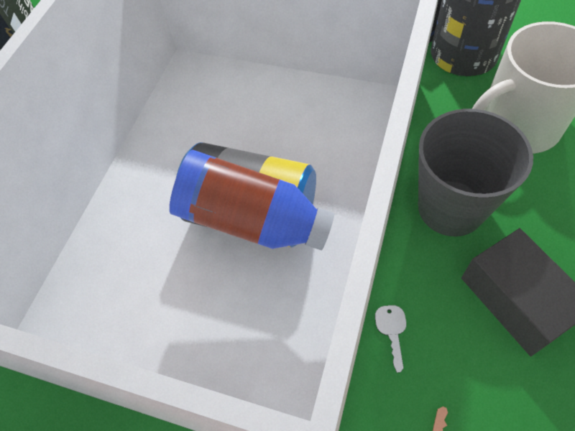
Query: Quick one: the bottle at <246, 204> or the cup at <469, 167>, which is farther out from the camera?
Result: The cup
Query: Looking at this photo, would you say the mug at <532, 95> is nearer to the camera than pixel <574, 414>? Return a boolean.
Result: False
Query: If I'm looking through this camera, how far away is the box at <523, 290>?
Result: Approximately 38.3 centimeters
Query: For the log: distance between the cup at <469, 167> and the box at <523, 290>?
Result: Approximately 12.8 centimeters
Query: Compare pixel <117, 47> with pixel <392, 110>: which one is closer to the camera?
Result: Pixel <392, 110>
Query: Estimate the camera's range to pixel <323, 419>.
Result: Approximately 22.7 centimeters
